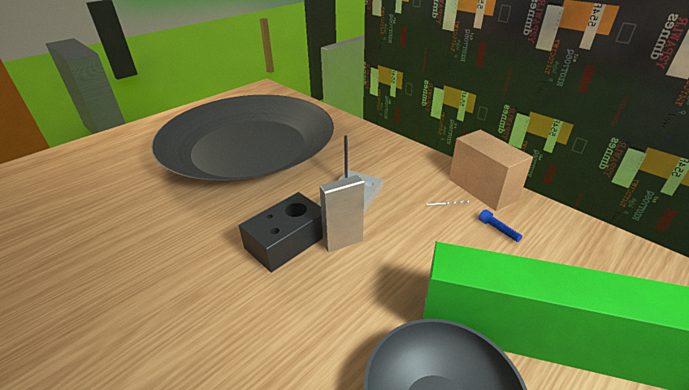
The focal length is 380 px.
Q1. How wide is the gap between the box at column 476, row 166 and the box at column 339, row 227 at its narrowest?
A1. approximately 0.165 m

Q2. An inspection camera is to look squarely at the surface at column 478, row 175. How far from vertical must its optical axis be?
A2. approximately 90°

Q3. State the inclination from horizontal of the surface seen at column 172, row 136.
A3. approximately 32°

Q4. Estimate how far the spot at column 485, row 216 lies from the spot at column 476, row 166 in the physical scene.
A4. approximately 0.066 m

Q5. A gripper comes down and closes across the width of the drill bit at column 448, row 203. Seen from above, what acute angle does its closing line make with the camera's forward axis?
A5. approximately 5°

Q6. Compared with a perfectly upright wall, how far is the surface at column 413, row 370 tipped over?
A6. approximately 68°

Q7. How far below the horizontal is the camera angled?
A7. approximately 37°

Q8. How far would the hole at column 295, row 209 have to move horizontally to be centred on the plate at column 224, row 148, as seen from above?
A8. approximately 0.220 m

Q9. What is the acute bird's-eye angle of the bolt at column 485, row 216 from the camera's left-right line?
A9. approximately 55°

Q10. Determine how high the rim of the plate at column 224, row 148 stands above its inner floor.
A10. approximately 0.029 m

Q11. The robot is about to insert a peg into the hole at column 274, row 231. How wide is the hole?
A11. approximately 0.010 m

